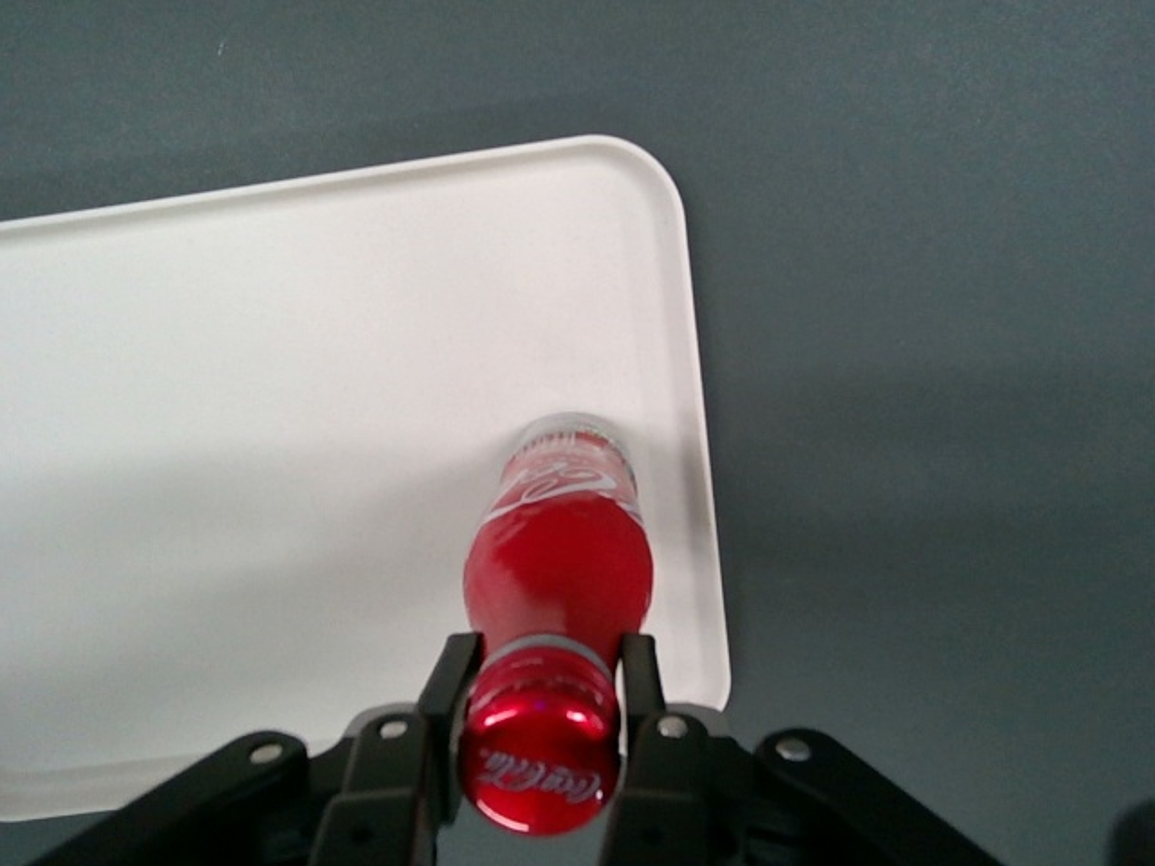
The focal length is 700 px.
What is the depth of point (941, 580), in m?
0.314
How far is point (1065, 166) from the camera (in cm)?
27.4
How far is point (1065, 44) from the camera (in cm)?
26.4
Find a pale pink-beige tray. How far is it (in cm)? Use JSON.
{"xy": [271, 414], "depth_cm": 29.2}
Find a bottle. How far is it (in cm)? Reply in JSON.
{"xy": [556, 558], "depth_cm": 16.9}
